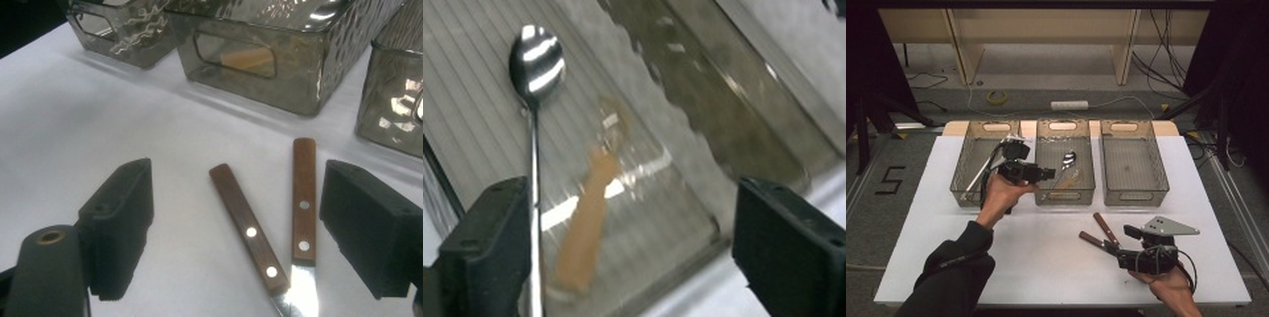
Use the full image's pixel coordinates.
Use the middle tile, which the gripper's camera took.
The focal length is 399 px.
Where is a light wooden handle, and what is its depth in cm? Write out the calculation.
Position in the image: (585, 233)
Edges: (569, 217), (603, 225)
Apparent size = √((603 − 569)² + (225 − 217)²) = 35 px
True size ≈ 2.0 cm
Depth = focal length × true size ÷ apparent size = 399 × 2.0 ÷ 35 = 22.8 cm
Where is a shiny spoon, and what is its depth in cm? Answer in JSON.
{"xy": [535, 142], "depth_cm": 24.0}
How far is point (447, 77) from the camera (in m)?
0.24
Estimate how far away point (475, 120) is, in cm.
23.6
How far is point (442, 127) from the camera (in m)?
0.23
